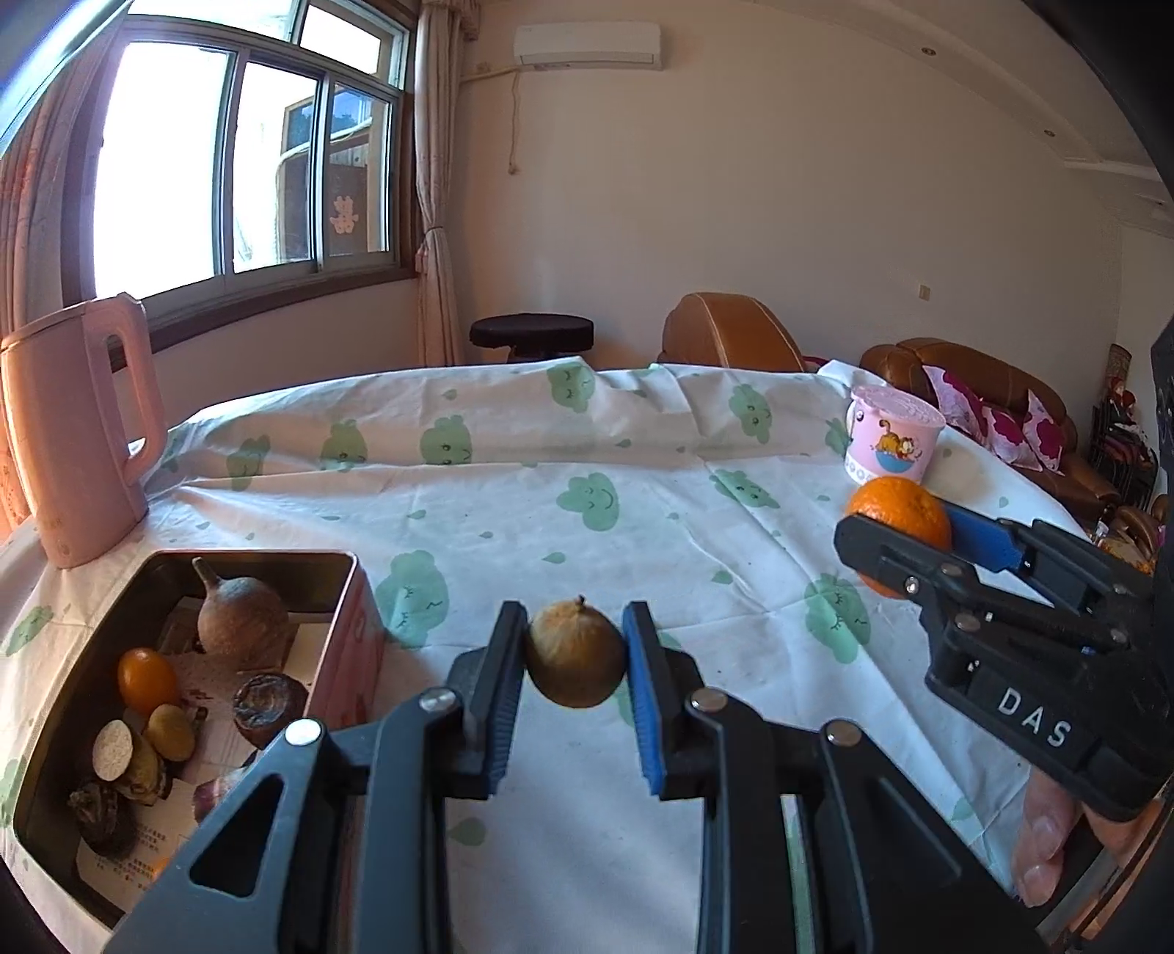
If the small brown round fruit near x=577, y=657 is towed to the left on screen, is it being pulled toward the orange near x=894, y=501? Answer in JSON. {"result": "no"}
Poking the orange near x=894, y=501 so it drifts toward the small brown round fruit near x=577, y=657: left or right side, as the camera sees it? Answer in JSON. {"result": "right"}
